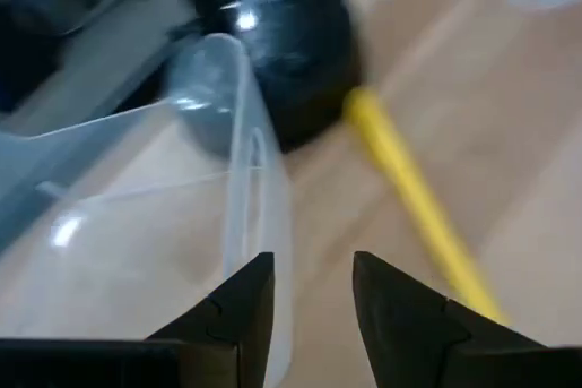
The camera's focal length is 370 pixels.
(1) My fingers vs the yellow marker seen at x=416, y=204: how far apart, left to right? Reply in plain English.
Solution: 5.3 cm to the right, roughly.
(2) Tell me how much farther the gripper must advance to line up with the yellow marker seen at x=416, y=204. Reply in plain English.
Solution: Roughly 5.4 cm ahead of the tips.
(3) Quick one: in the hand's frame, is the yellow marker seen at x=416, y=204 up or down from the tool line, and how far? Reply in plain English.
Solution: I'd say 0.2 cm up.
